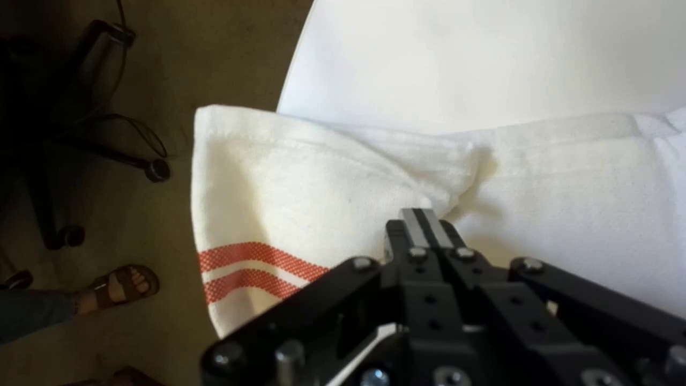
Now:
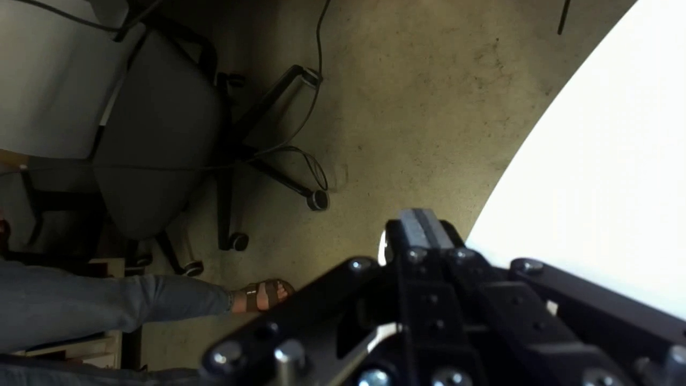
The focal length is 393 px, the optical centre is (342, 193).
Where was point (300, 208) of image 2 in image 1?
[139, 182]
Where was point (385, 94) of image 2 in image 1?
[209, 45]
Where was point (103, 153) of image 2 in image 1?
out of view
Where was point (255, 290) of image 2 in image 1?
[105, 283]
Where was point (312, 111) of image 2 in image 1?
[130, 72]
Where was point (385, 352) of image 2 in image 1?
on the gripper
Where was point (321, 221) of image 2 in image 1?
[166, 192]
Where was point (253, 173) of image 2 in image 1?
[71, 154]
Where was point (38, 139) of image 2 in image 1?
out of view
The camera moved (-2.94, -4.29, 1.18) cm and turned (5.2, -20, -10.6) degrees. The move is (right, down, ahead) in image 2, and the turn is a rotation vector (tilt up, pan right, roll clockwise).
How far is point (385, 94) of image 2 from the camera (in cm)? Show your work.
In image 1: (209, 45)
Lens distortion: small
With the camera's turn undone = (209, 45) rotated by (-5.2, 20, 10.6) degrees = (376, 82)
Disparity in y = 82 − 94 = -12 px
Pixels from centre = 82 − 193 = -111 px
Depth = (focal length × move down − pixels from centre × move ahead) / disparity = (393 × (-4.29) − (-111) × 1.18) / (-12) = (-1685.97 − (-130.98)) / (-12) = -1554.99 / (-12) = 129.6 cm
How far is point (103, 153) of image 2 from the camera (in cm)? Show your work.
In image 1: out of view, so can't triangulate
Depth by eye ≈ 131.7 cm
